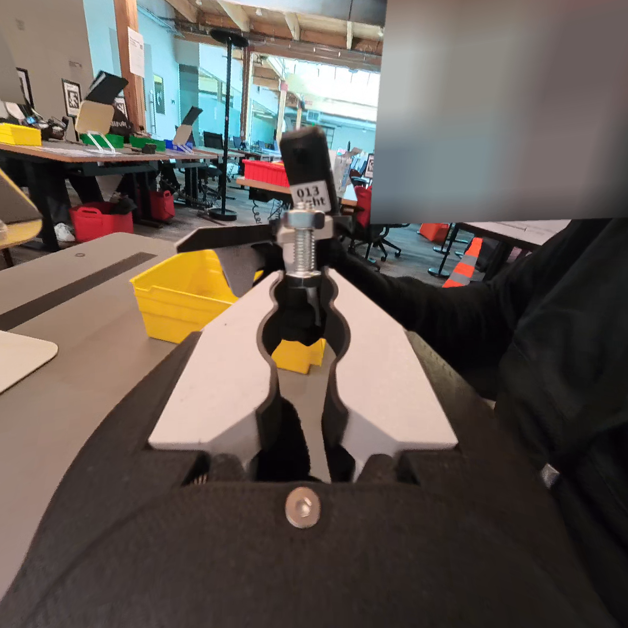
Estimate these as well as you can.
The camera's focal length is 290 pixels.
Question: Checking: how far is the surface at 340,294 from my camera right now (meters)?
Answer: Estimated at 0.112m.

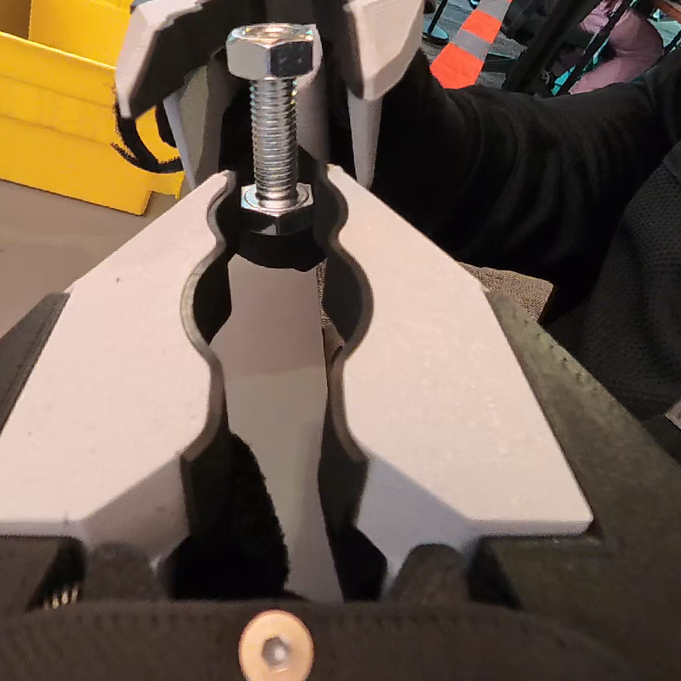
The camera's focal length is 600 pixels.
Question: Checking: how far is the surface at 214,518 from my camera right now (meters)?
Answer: Estimated at 0.264m.

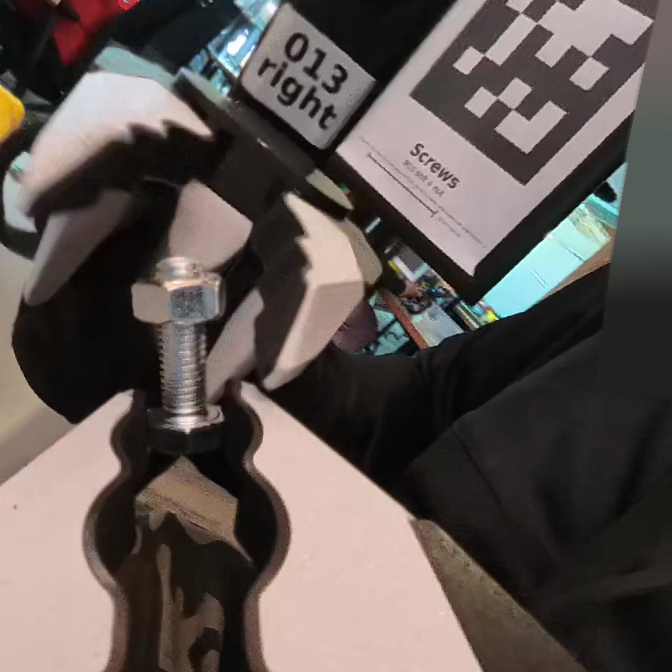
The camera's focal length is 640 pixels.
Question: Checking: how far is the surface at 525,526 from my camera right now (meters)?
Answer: Estimated at 0.291m.

